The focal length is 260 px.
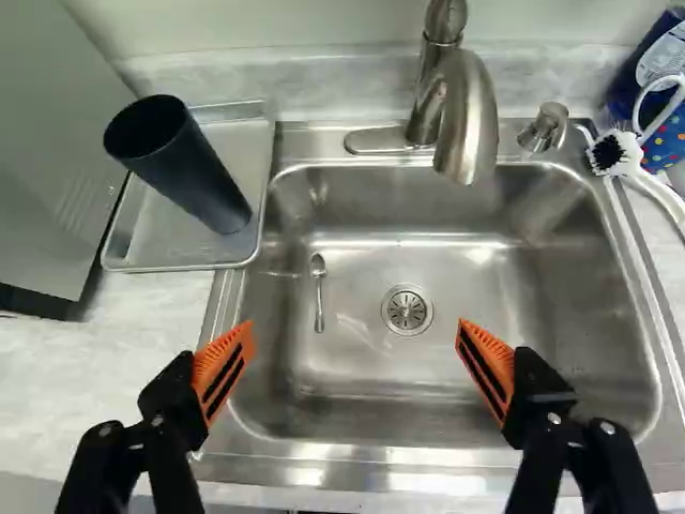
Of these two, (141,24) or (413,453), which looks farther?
(141,24)

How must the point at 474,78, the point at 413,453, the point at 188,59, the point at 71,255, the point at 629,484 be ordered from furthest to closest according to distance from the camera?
the point at 188,59 → the point at 71,255 → the point at 413,453 → the point at 474,78 → the point at 629,484

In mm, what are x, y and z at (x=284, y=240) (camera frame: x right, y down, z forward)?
(-138, -55, 516)

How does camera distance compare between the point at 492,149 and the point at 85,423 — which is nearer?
the point at 492,149

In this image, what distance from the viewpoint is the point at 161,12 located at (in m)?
0.368

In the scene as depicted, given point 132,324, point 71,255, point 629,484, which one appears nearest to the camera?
point 629,484

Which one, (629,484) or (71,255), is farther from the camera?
(71,255)

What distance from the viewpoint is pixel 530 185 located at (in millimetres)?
455

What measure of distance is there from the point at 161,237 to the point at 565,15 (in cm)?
69.5

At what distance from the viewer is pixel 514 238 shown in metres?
0.537

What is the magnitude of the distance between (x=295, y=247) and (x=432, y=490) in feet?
1.523

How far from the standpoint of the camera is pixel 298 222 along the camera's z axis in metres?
0.548

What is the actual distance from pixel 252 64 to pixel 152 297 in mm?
405

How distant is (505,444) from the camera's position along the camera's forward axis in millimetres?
302

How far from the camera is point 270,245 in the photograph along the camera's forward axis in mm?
444

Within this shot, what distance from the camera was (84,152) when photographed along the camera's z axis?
346mm

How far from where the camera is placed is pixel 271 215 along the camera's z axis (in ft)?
1.459

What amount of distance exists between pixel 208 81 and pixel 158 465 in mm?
561

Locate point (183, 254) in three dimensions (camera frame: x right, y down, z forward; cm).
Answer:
(-25.6, -2.0, 38.7)

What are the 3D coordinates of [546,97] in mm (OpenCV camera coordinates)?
(345, -303, 450)

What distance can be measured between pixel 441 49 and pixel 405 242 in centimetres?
35.1

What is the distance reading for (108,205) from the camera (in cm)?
38.5

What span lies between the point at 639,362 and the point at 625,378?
0.027 meters
